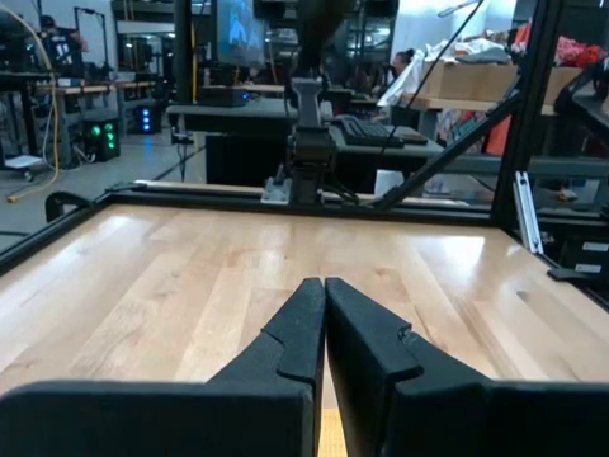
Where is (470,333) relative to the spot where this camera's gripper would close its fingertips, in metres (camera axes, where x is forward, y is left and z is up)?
(0.328, -0.168, -0.090)

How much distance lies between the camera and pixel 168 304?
1.458 feet

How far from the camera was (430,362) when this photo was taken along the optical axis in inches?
2.52

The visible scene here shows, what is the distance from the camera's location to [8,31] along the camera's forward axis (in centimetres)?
373.3

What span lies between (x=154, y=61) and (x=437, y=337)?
5675 mm

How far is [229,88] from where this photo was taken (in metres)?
1.170

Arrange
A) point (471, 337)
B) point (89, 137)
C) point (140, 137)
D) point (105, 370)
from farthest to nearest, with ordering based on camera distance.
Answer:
point (140, 137) > point (89, 137) > point (471, 337) > point (105, 370)

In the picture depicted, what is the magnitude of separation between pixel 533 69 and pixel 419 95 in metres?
1.766

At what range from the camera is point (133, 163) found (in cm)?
468.9

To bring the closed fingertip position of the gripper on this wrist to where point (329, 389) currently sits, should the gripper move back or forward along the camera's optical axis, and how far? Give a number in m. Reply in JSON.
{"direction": "forward", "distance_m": 0.231}

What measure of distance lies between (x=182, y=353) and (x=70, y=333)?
115 millimetres

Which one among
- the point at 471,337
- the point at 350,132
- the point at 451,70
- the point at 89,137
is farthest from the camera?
the point at 89,137

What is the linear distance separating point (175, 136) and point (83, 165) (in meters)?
3.843

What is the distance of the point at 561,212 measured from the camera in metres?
0.817

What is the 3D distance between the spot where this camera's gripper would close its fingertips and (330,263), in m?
0.471

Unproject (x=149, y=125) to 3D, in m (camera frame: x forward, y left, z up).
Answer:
(5.467, 2.108, 1.398)

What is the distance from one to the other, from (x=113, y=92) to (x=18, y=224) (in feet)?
9.078

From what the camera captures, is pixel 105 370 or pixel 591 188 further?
pixel 591 188

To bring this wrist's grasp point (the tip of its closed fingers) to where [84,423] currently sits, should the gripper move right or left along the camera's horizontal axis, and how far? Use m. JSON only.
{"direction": "left", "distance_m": 0.024}

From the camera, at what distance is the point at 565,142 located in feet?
8.286

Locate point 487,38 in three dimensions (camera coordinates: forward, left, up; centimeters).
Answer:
(237.7, -103.9, 107.9)

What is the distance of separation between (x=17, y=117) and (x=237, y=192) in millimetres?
4577

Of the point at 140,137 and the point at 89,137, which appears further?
the point at 140,137

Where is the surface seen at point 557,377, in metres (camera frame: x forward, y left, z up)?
(0.378, -0.229, -0.135)

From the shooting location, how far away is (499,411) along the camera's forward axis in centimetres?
3.7

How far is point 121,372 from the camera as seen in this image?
336 millimetres

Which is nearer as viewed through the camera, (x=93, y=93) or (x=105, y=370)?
(x=105, y=370)
